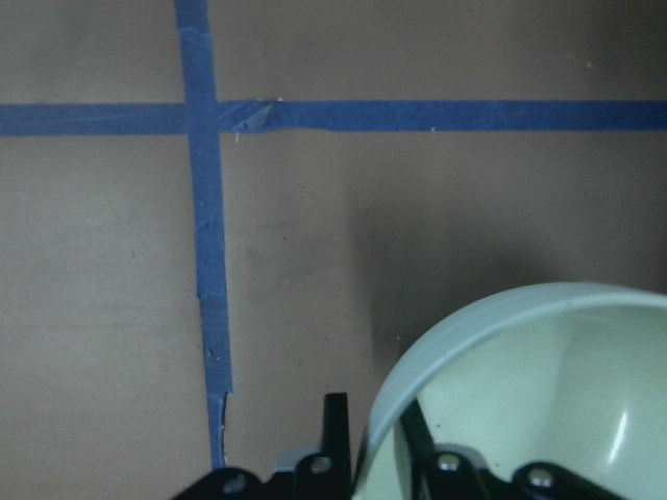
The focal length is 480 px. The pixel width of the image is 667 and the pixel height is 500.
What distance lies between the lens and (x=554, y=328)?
16.7cm

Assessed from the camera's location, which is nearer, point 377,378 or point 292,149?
point 292,149

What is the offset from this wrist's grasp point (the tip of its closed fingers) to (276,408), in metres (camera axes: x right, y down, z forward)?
(-0.035, 0.005, 0.030)

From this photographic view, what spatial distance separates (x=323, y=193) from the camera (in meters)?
0.168

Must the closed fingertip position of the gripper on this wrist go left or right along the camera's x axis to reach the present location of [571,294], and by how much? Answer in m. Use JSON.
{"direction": "right", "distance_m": 0.066}

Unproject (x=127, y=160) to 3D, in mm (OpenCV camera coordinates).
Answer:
(-69, -30, 162)

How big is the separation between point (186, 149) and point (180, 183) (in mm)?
12

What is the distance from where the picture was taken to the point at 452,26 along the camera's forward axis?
15.5cm

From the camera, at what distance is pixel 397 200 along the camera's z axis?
0.170 metres

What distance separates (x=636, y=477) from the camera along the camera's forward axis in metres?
0.173

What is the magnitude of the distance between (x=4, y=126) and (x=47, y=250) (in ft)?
0.140

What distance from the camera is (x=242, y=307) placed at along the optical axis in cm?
17.8

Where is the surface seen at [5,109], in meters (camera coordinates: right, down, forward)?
(-0.107, -0.045, 0.156)

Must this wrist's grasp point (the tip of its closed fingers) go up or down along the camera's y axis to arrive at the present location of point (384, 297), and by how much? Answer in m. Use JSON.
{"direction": "up", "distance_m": 0.040}

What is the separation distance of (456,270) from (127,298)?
4.72 inches

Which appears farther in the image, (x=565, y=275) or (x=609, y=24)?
(x=565, y=275)

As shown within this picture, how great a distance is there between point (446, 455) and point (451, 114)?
10.7 cm

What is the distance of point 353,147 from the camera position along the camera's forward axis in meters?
0.164

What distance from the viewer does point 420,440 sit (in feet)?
0.397

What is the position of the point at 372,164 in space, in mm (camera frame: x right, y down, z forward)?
(13, -29, 166)

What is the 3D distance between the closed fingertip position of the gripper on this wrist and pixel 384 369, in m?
0.031

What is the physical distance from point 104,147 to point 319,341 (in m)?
0.101

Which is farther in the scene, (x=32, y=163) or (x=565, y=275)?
(x=565, y=275)

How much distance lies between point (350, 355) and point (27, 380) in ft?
0.401

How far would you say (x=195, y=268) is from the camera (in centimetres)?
17.3
